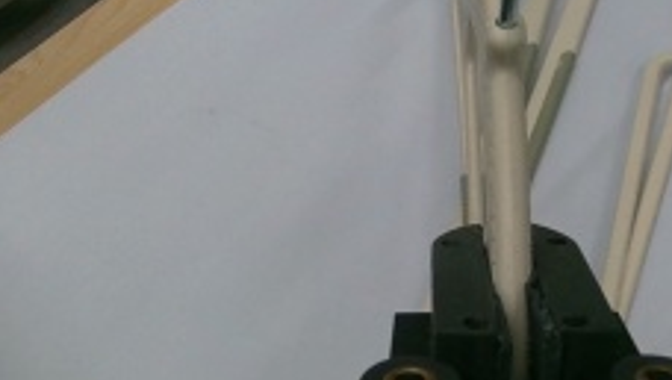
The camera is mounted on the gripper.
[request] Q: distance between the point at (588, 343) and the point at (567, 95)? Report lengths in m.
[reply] around 0.202 meters
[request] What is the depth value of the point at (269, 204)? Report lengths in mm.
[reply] around 273 millimeters
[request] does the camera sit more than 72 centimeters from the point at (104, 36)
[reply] no
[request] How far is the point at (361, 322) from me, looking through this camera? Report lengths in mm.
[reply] around 225 millimeters
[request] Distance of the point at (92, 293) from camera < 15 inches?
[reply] yes
